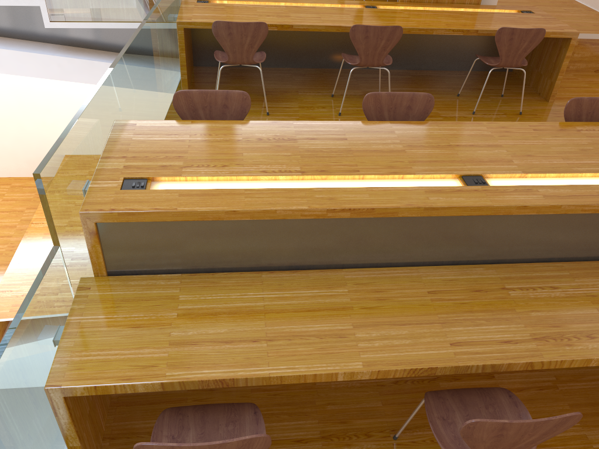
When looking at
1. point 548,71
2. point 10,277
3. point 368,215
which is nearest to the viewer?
point 368,215

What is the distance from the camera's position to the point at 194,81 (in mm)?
4446

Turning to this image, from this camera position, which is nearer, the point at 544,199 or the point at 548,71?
the point at 544,199

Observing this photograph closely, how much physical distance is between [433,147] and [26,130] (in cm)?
833

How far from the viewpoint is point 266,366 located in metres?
1.77

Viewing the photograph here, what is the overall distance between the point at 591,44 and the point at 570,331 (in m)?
4.19

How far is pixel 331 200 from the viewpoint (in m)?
2.04

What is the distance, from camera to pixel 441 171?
227 centimetres

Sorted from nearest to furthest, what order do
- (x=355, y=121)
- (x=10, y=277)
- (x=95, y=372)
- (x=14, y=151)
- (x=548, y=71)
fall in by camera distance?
(x=95, y=372)
(x=355, y=121)
(x=548, y=71)
(x=10, y=277)
(x=14, y=151)

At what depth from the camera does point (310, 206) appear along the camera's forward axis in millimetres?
1995

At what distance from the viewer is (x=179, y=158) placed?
2.23 meters

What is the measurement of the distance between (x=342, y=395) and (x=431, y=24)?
3047 millimetres

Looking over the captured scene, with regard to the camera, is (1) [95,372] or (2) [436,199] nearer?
(1) [95,372]

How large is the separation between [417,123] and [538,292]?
3.34 ft

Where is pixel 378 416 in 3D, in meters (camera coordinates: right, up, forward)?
(0.35, -0.86, 2.32)

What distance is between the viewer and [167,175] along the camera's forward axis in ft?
6.93

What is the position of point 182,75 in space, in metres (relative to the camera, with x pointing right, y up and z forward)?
(-0.91, 1.16, 4.03)

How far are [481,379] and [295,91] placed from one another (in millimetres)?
2820

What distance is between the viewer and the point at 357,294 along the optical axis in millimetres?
2068

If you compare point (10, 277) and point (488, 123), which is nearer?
point (488, 123)

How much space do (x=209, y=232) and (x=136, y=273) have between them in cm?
36

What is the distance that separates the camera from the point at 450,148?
2440 mm

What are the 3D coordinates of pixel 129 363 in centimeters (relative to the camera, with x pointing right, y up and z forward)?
(-57, -47, 174)
